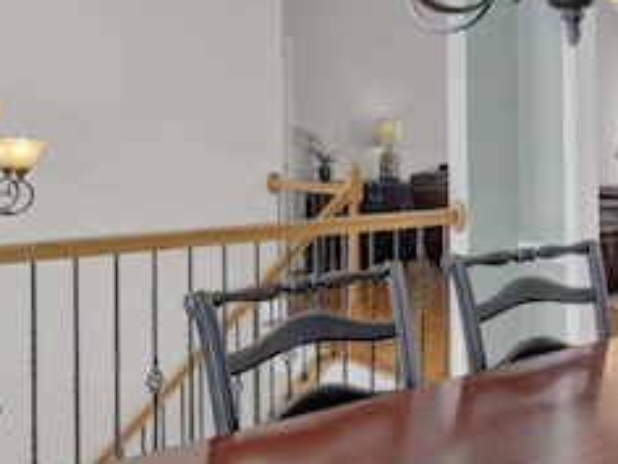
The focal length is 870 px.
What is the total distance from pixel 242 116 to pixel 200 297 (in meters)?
3.91

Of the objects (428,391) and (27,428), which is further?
(27,428)

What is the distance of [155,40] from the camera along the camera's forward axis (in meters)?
5.33

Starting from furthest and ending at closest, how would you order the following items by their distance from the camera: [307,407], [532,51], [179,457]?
[532,51] → [307,407] → [179,457]

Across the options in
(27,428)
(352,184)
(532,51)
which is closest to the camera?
(532,51)

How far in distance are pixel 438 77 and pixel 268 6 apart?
142 inches

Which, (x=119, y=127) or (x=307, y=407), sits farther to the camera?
(x=119, y=127)

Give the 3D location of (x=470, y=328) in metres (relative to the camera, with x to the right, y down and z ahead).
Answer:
(0.38, 0.23, 2.06)

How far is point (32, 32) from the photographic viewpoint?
5088 mm

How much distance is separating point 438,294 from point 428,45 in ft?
10.4

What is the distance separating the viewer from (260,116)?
18.5 ft

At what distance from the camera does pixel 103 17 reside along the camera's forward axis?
5208 millimetres

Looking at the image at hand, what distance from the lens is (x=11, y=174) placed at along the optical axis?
4.36 metres

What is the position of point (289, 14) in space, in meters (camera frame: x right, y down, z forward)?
(-0.16, -2.03, 8.29)

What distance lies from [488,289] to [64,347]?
8.56 feet

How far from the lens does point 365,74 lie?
8676 mm

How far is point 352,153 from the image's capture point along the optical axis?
28.6ft

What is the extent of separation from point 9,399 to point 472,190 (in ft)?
9.50

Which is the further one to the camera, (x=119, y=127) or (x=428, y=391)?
(x=119, y=127)

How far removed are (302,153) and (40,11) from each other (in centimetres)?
374

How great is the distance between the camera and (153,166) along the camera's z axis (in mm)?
5385

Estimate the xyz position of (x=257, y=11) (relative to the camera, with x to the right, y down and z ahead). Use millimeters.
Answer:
(-300, -1377, 5582)

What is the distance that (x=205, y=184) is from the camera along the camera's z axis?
551cm
